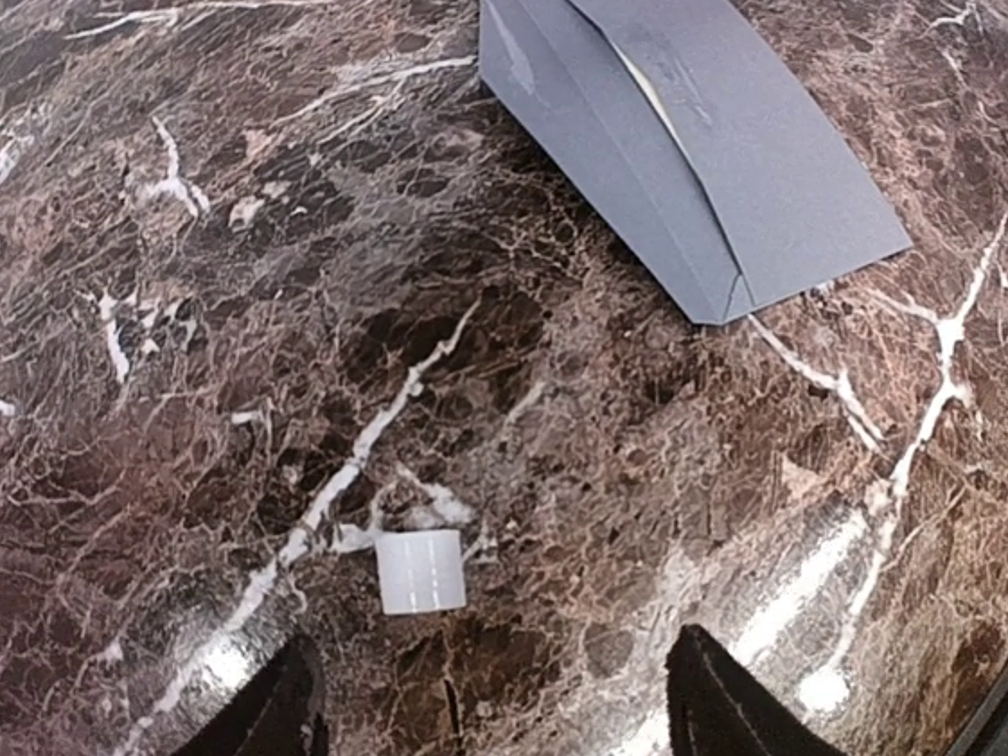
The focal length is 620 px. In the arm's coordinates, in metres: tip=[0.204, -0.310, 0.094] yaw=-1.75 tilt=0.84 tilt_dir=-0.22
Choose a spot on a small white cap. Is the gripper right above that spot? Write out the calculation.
Small white cap: at (417, 562)
Going straight down, the gripper lands at: (485, 634)
Error right in the image ≈ -0.019 m
Error up in the image ≈ 0.021 m
Image right, in the arm's axes = (cos(yaw), sin(yaw)) = (cos(-1.75), sin(-1.75)) = (-0.178, -0.984)
Image up, in the arm's axes = (-sin(yaw), cos(yaw)) = (0.984, -0.178)
Move = error right · image right + error up · image up = -0.019 · (-0.178, -0.984) + 0.021 · (0.984, -0.178) = (0.024, 0.015) m
New position = tip + move = (0.204, -0.310) + (0.024, 0.015) = (0.228, -0.295) m
Distance to move = √(0.024² + 0.015²) = 0.028 m
Lined up (within 0.02 m)? 0.028 ≥ 0.02, so no
